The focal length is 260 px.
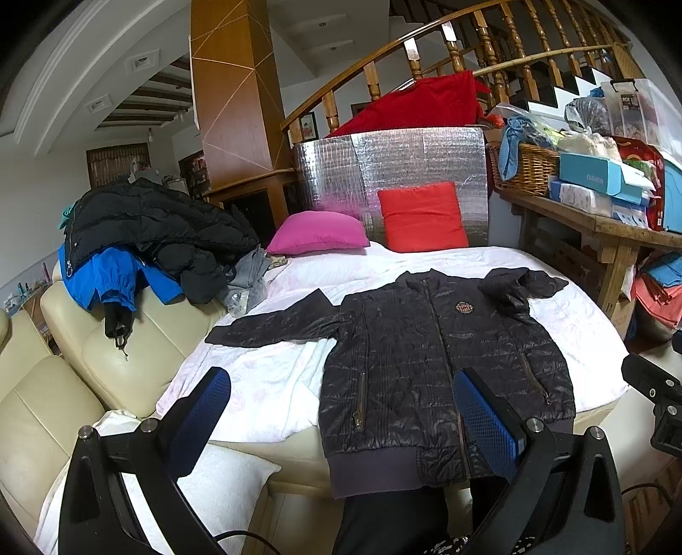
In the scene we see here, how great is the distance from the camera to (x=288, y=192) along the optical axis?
4.074 ft

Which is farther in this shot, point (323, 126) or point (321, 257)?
point (323, 126)

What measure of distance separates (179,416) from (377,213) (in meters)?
1.377

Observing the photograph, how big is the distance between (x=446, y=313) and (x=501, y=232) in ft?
3.267

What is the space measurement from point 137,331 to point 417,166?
53.67 inches

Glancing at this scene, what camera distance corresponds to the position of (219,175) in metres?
1.123

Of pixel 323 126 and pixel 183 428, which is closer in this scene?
pixel 183 428

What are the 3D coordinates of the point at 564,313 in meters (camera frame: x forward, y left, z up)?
(0.513, -0.611, -0.055)

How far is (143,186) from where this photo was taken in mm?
636

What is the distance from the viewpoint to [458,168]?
1134 millimetres

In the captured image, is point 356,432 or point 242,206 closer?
point 356,432

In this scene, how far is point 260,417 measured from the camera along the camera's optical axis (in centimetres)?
46.3

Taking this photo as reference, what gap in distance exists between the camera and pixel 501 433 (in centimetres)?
6.3

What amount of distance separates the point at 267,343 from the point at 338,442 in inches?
14.52

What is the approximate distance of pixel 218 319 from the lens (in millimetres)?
841

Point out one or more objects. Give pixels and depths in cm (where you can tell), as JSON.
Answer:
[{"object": "cream sofa", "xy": [64, 376]}, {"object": "white sheet", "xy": [273, 376], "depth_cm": 54.9}, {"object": "dark quilted jacket", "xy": [431, 354], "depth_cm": 49.0}]

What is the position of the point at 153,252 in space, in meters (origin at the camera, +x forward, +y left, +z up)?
(0.627, 0.547, 0.119)

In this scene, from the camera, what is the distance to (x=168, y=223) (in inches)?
24.72
